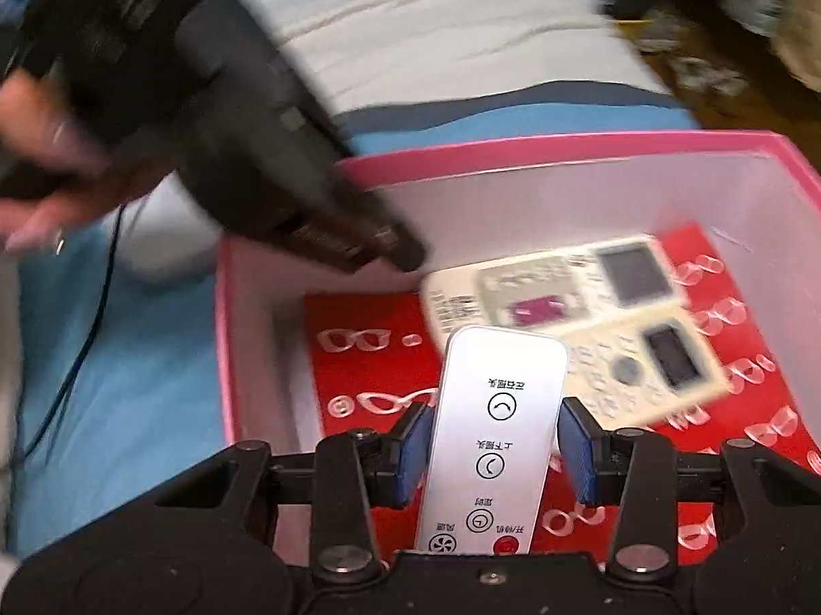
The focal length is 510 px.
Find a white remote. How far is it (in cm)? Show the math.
Location: (501, 384)
Opposite edges: (433, 435), (550, 453)
Apparent span = sqrt((550 - 433)^2 + (453 - 435)^2) = 118 px
Physical span ≈ 3.1 cm
Depth = focal length * physical span / apparent span = 510 * 3.1 / 118 = 13.4 cm
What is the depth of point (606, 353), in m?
0.261
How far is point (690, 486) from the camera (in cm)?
8.6
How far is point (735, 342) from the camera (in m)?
0.279
